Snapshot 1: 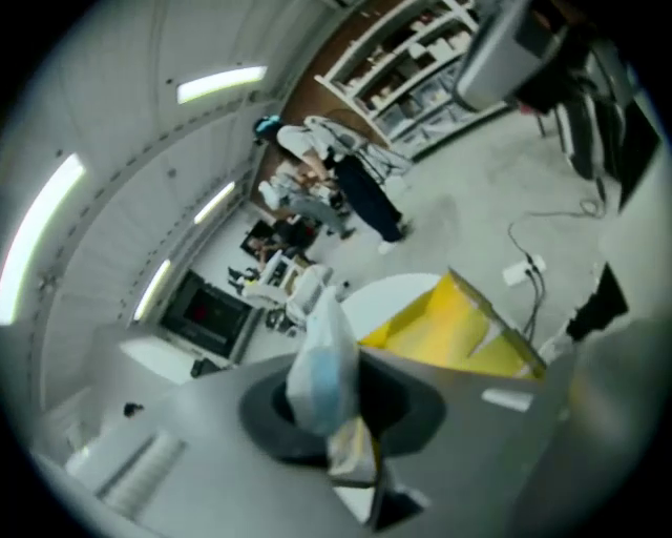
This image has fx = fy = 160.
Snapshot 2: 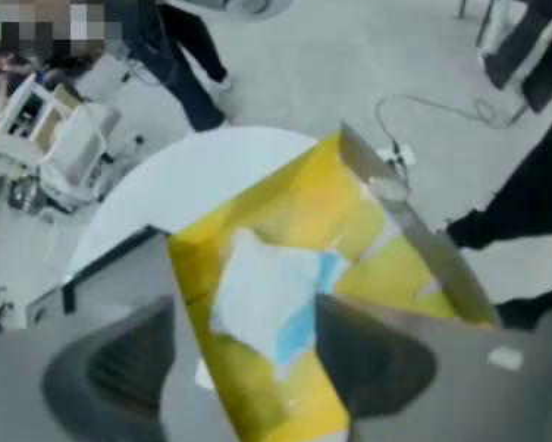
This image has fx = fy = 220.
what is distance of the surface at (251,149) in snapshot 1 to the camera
10.6 feet
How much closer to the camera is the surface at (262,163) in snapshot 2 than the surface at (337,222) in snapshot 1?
7.0 feet
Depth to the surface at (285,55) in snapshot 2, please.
3.9 feet
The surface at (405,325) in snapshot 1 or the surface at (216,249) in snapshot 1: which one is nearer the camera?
the surface at (405,325) in snapshot 1
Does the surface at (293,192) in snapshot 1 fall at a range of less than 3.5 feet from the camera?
no
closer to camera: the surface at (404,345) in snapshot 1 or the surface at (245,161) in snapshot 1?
the surface at (404,345) in snapshot 1
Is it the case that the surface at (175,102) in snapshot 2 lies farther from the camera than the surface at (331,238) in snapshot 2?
yes
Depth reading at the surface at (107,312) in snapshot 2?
0.5 feet
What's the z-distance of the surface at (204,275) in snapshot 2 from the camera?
0.7 feet
